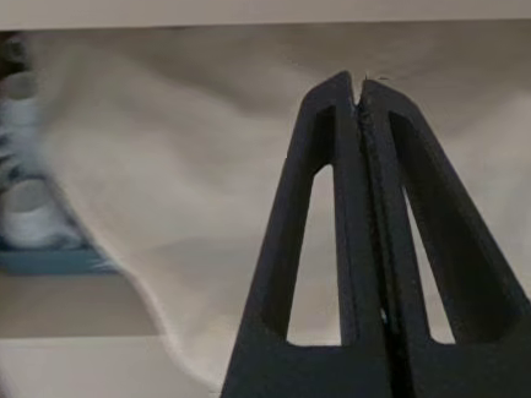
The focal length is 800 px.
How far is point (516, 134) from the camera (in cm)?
76.6
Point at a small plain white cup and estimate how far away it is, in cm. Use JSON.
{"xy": [33, 222], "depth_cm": 84.5}
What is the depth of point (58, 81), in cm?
82.5
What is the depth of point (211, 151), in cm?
79.7
